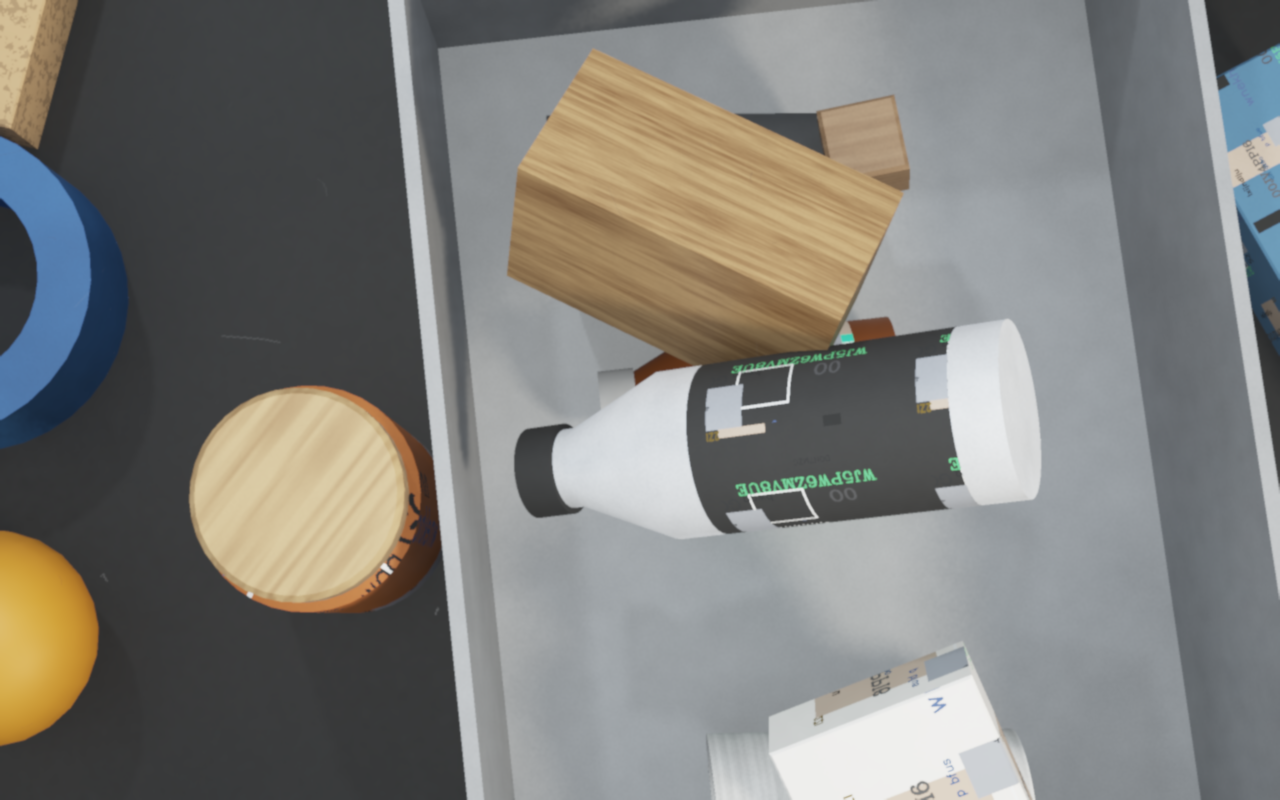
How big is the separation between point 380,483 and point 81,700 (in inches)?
7.55

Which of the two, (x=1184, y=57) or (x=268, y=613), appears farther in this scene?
(x=268, y=613)

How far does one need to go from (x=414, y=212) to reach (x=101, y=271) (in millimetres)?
151

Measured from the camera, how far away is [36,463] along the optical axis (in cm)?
69.5

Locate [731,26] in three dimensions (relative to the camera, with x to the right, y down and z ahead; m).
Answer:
(0.035, -0.144, 0.711)

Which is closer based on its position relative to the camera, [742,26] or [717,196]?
[717,196]

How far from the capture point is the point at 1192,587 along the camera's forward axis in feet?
2.155

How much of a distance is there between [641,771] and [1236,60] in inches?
13.96

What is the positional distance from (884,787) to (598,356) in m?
0.201

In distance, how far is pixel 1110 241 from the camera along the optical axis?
701 millimetres

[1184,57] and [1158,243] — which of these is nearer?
[1184,57]

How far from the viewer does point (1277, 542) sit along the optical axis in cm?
57.0

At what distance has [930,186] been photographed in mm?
703

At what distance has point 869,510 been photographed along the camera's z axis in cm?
55.6

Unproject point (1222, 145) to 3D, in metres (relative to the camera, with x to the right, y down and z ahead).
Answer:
(0.185, -0.081, 0.585)

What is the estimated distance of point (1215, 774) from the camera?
0.654 meters

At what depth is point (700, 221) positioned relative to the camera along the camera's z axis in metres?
0.555
